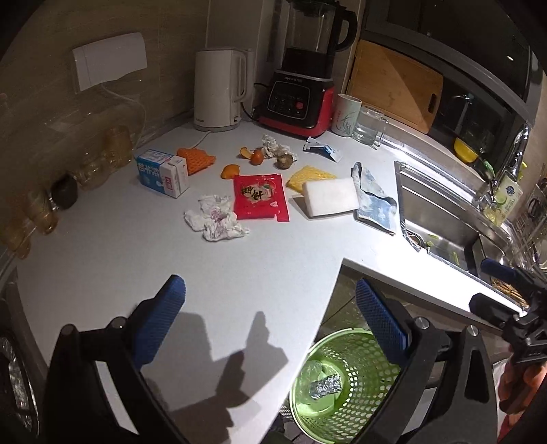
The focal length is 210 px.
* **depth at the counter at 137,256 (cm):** 26
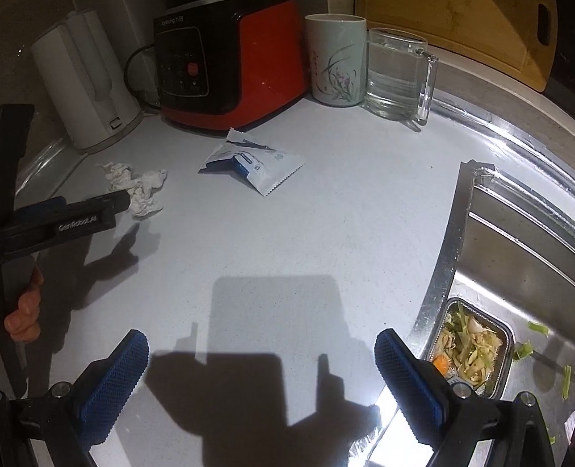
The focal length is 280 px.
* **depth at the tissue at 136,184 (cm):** 27
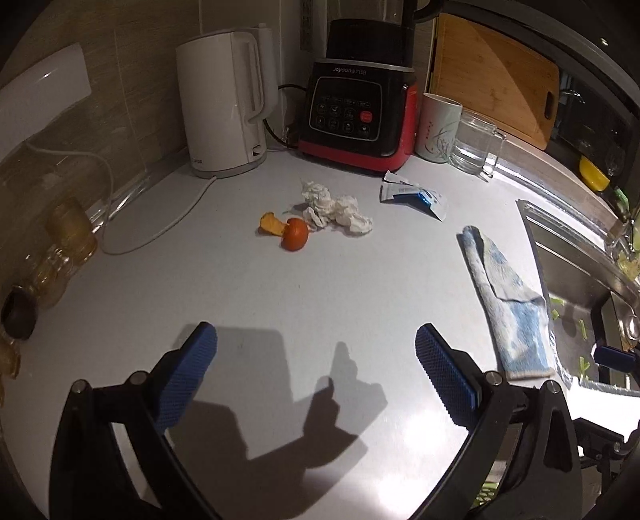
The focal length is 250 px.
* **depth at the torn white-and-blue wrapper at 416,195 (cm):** 32
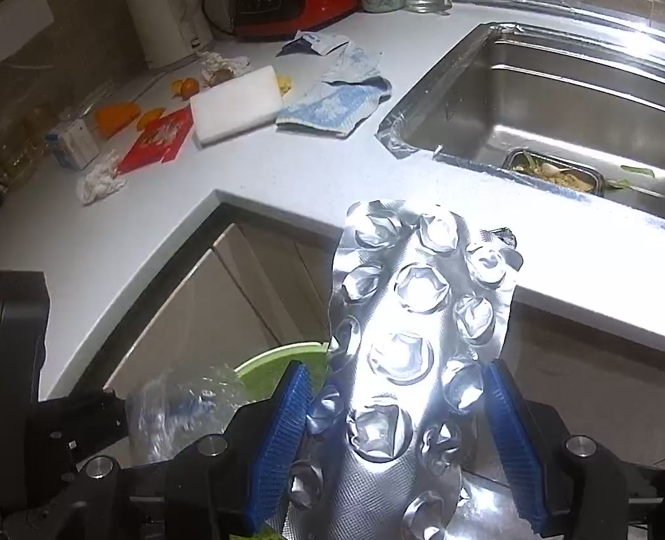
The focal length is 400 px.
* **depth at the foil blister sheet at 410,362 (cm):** 11
